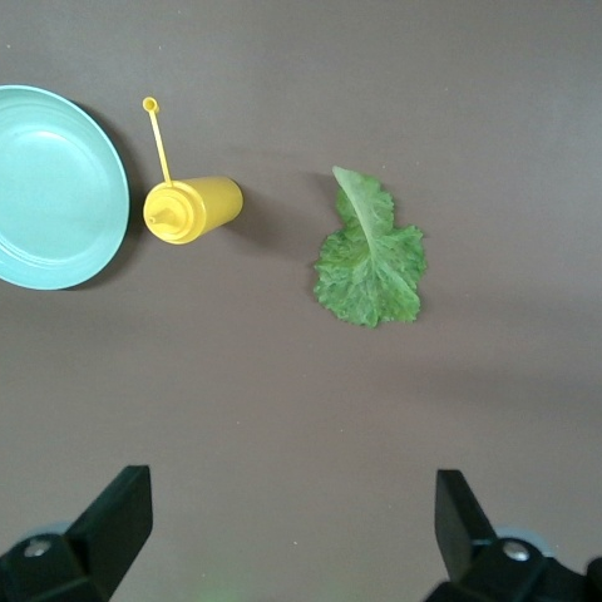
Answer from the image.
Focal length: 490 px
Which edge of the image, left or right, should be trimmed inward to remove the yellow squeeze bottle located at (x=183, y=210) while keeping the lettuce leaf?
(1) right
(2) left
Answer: (2) left
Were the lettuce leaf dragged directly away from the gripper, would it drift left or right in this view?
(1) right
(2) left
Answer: (1) right
